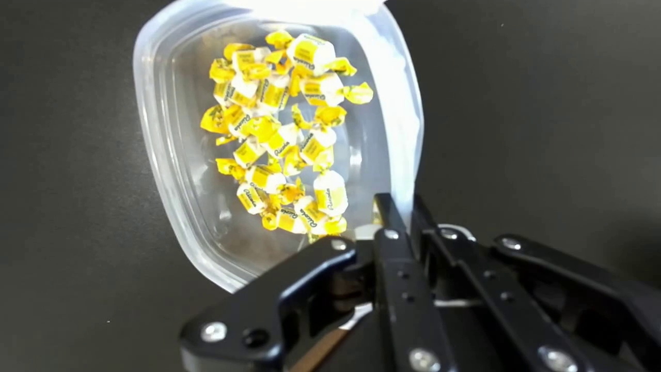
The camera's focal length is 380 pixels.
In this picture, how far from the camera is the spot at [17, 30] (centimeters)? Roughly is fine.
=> The distance from the camera to the spot at [17, 30] is 27 cm.
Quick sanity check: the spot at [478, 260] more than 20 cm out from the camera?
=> no
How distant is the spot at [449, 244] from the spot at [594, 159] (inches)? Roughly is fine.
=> Straight-line distance, the spot at [594, 159] to the spot at [449, 244]: 13 in.
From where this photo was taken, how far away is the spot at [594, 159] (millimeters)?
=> The depth of the spot at [594, 159] is 375 mm.
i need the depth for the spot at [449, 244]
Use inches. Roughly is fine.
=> In this image, the depth of the spot at [449, 244] is roughly 5 in.
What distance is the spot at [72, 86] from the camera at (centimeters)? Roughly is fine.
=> Seen from the camera, the spot at [72, 86] lies at a depth of 28 cm.
